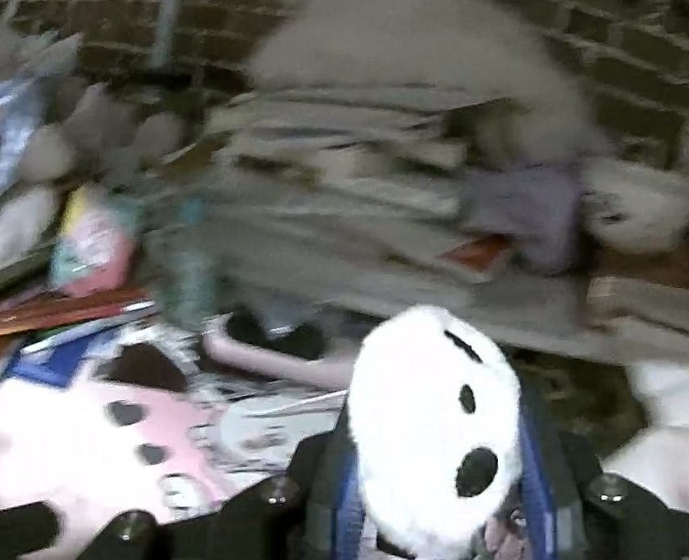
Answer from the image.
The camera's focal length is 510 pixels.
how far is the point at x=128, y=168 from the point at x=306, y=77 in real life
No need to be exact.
About 22 centimetres apart.
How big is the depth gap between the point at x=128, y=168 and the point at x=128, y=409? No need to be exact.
20 centimetres more distance.
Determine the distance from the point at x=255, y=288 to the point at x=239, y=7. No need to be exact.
I'd say 54 centimetres.
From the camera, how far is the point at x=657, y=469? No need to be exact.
Roughly 16 centimetres.
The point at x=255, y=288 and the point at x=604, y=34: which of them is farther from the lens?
The point at x=604, y=34 is more distant.
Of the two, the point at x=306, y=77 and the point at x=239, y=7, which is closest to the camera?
Going with the point at x=306, y=77.
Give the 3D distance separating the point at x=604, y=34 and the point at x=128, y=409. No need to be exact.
66 centimetres
